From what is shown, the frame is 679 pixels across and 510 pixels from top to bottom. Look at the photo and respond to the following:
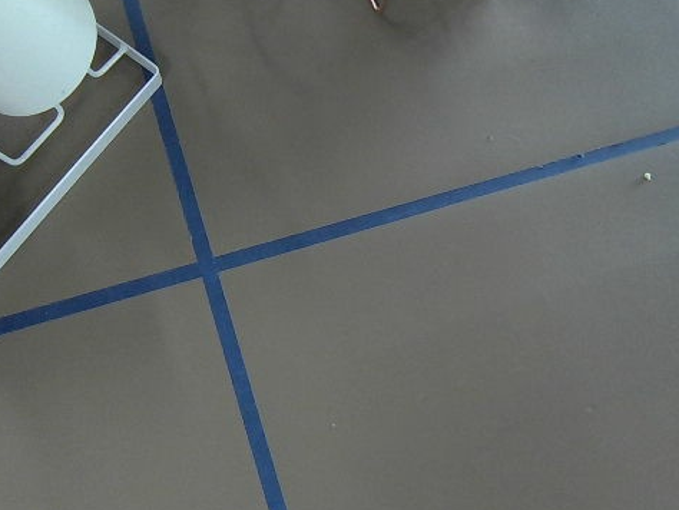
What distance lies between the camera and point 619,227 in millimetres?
452

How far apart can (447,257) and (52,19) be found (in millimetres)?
261

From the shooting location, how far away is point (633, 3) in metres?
0.49

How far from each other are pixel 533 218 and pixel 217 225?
0.21 metres

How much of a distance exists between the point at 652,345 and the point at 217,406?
28.6cm

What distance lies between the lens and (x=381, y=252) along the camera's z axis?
1.419ft

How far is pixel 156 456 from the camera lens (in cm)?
39.2

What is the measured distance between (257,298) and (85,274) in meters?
0.10

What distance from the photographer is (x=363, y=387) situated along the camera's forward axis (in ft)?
1.35

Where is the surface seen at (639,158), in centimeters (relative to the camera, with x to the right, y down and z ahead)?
(21.5, -6.9, 46.6)

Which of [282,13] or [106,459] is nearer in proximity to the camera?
[106,459]

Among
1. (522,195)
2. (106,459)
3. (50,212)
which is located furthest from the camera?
(522,195)

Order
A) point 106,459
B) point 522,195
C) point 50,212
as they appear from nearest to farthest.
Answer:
point 106,459 < point 50,212 < point 522,195

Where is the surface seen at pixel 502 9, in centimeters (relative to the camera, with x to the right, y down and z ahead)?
(11.9, -18.0, 48.3)

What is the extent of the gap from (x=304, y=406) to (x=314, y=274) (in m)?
0.08

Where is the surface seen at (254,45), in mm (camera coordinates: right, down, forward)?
(-57, -142, 457)

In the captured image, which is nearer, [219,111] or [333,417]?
[333,417]

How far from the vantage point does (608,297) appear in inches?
17.31

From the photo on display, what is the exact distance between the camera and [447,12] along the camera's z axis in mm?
478

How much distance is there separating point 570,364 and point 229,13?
1.077 feet

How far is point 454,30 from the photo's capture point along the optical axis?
47.5cm

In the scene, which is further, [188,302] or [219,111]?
[219,111]

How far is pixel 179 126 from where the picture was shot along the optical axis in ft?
1.44
